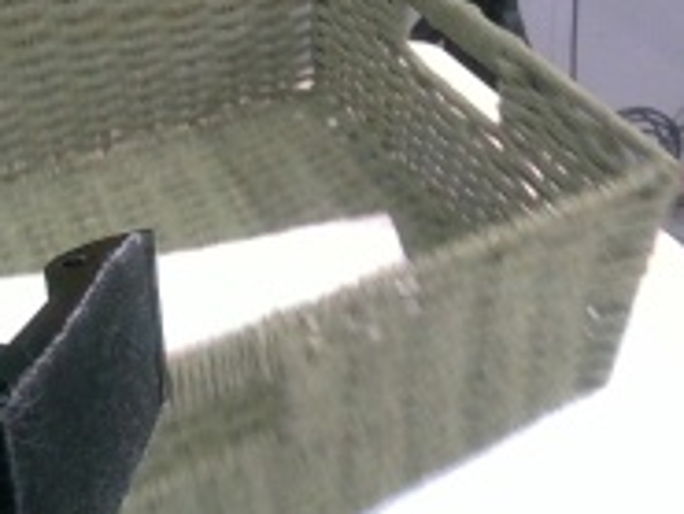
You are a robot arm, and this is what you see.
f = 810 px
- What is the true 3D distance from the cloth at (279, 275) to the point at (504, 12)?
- 108.3 cm
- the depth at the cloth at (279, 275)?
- 35.7 cm
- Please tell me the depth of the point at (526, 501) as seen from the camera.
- 31.2 cm
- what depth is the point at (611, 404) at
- 34.4 cm
